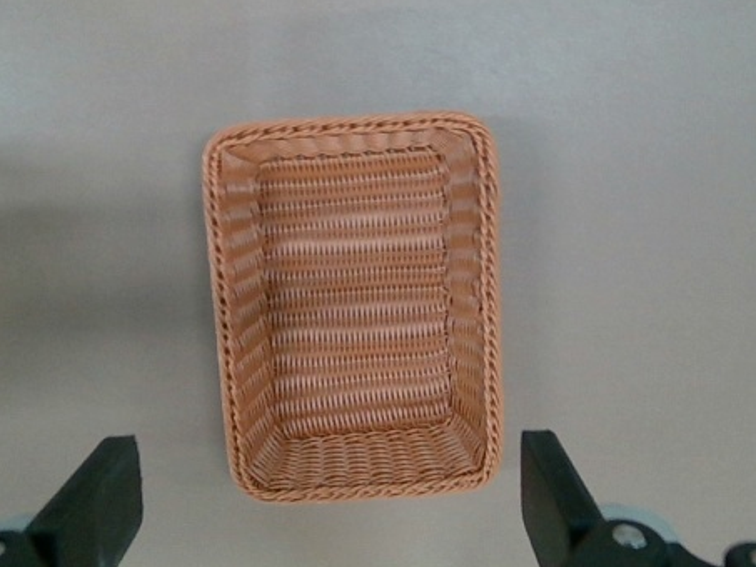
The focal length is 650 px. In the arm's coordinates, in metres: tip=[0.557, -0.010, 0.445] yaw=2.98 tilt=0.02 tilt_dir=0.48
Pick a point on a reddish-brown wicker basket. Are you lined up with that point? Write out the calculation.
Reddish-brown wicker basket: pixel (354, 224)
Going straight down, the gripper lands at: (367, 212)
Gap right in the picture: about -0.012 m
Gap up in the picture: about -0.011 m
Picture right, in the arm's axes = (cos(yaw), sin(yaw)) = (cos(2.98), sin(2.98)) = (-0.987, 0.161)
Picture up, in the arm's axes = (-sin(yaw), cos(yaw)) = (-0.161, -0.987)
Move = gap right * picture right + gap up * picture up = -0.012 * (-0.987, 0.161) + (-0.011) * (-0.161, -0.987) = (0.014, 0.009) m
Goal = tip + move = (0.557, -0.010) + (0.014, 0.009) = (0.571, -0.001) m
Length of the move = sqrt(0.014^2 + 0.009^2) = 0.017 m
Lined up (within 0.02 m)? 0.017 < 0.02, so yes
